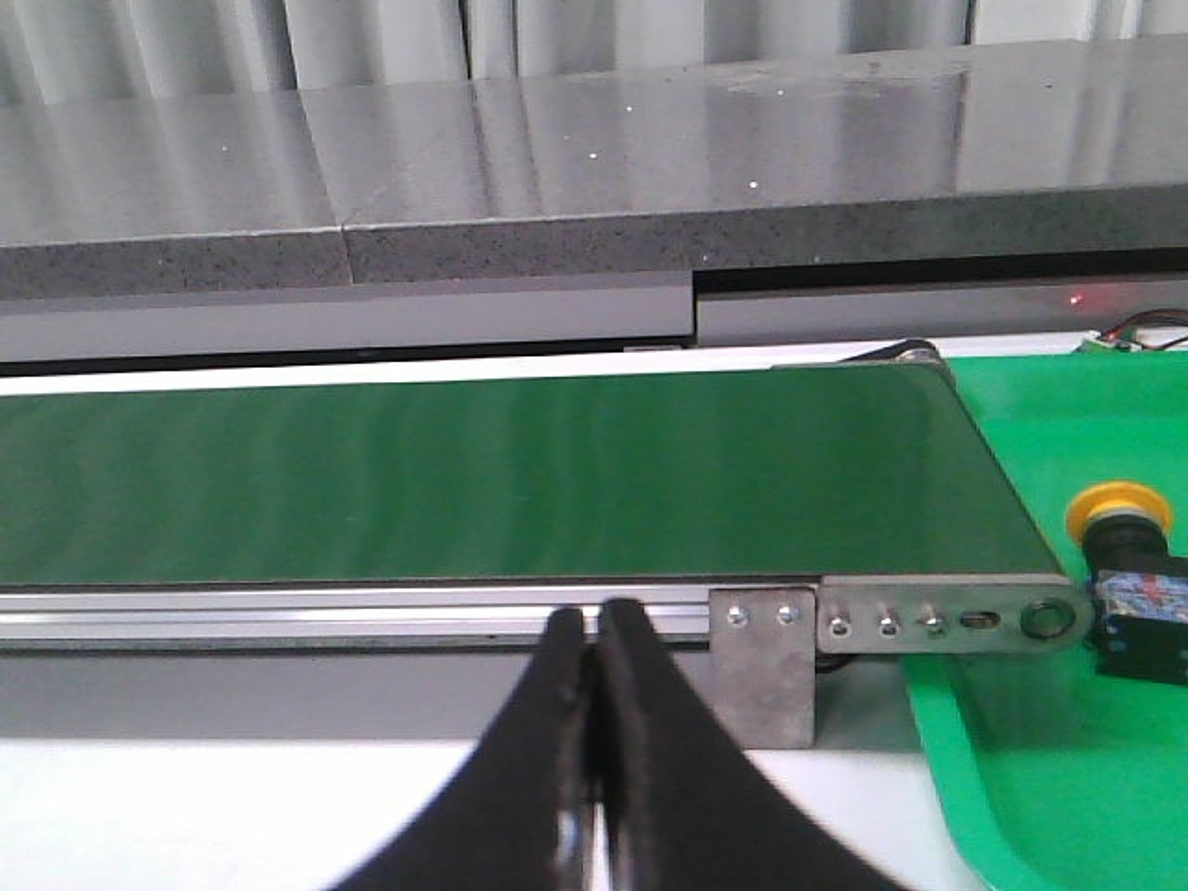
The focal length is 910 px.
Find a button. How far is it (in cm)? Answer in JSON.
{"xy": [1120, 554], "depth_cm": 33.5}
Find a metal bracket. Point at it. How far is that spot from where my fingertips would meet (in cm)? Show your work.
Where the fingertips would meet: at (606, 673), depth ~ 11.7 cm
Metal bracket: at (767, 658), depth ~ 28.6 cm
Ahead = object depth - fingertip depth = 28.6 - 11.7 = 16.9 cm
Right of the fingertips ~ 5.2 cm
Down from the fingertips ~ 4.1 cm
Straight-line distance = sqrt(ahead**2 + right**2 + down**2) = sqrt(16.9**2 + 5.2**2 + 4.1**2) = 18.2 cm
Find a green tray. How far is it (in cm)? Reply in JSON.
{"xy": [1097, 782], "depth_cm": 28.1}
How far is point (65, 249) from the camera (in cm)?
58.1
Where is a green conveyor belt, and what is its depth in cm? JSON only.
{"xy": [481, 474], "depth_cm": 34.9}
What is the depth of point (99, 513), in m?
0.347
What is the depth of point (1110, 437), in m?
0.451
